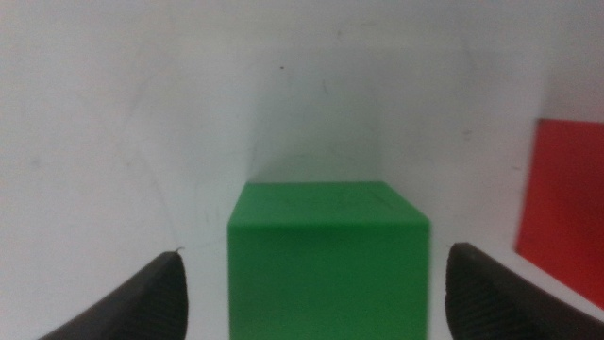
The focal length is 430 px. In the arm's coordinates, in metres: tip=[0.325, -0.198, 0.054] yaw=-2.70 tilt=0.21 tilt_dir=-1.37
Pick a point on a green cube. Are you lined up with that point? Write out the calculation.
Green cube: pixel (330, 239)
Spot straight below the gripper: (320, 274)
Offset right in the picture ≈ 0.001 m
Offset up in the picture ≈ 0.015 m
Picture right, in the arm's axes = (cos(yaw), sin(yaw)) = (cos(-2.70), sin(-2.70)) = (-0.904, -0.427)
Picture up, in the arm's axes = (-sin(yaw), cos(yaw)) = (0.427, -0.904)
Move = offset right × picture right + offset up × picture up = 0.001 × (-0.904, -0.427) + 0.015 × (0.427, -0.904) = (0.006, -0.014) m
Target = tip + move = (0.325, -0.198) + (0.006, -0.014) = (0.331, -0.212) m
Distance to move = √(0.006² + (-0.014)²) = 0.015 m
Lined up (within 0.02 m)? 0.015 < 0.02, so yes
